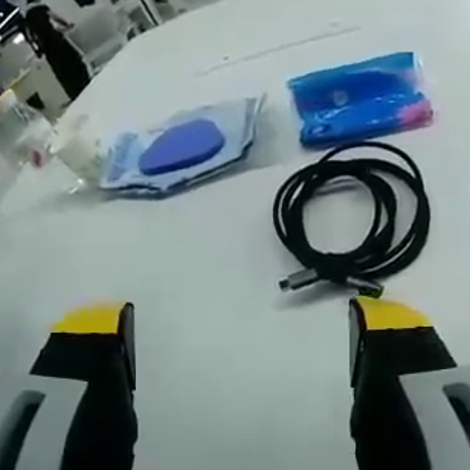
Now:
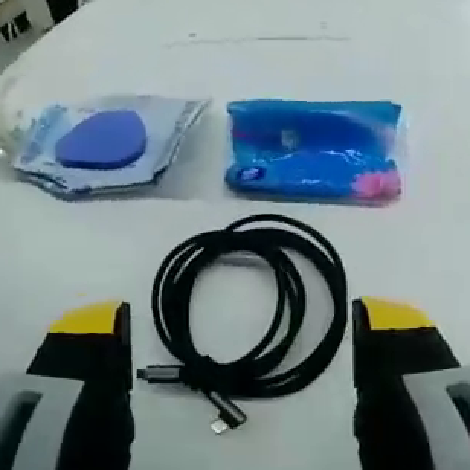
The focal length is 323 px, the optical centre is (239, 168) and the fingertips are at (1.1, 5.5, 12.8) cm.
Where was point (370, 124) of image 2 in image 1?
[395, 72]
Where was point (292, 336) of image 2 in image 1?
[394, 215]
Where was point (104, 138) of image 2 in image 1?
[184, 142]
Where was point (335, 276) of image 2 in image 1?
[410, 177]
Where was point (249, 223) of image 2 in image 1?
[338, 152]
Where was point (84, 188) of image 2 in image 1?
[180, 181]
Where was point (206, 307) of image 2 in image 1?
[319, 224]
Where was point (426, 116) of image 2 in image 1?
[440, 62]
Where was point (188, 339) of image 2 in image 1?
[310, 247]
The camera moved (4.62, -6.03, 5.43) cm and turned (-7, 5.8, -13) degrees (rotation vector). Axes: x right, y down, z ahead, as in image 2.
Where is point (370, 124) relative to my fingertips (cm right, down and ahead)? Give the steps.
Same point in image 1: (395, 72)
Lens distortion: too large to triangulate
Estimated depth: about 21.8 cm
Right of the camera: about 9.4 cm
Down from the camera: about -3.2 cm
Offset = (right, down, depth) - fingertips = (9.4, -3.2, 21.8) - (1.1, 5.5, 12.8) = (8.3, -8.7, 9.0) cm
Between the fingers? no
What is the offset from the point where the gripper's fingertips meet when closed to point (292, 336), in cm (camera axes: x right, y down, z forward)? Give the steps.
Same point in image 1: (394, 215)
Lens distortion: large, but it has little effect on this depth
With the camera's turn undone = (394, 215) rotated by (7, -5.8, 13) degrees = (344, 203)
Shift in y = 203 - 336 = -133 px
Pixels from centre = 203 - 168 = 35 px
Depth = (focal length * move down - pixels from centre * move ahead) / shift = (323 * (-6.03) - 35 * 5.43) / (-133) = (-1947.69 - 190.05) / (-133) = -2137.74 / (-133) = 16.1 cm
Right of the camera: about 2.9 cm
Down from the camera: about 9.4 cm
Offset = (right, down, depth) - fingertips = (2.9, 9.4, 16.1) - (1.1, 5.5, 12.8) = (1.8, 3.9, 3.3) cm
Between the fingers? no
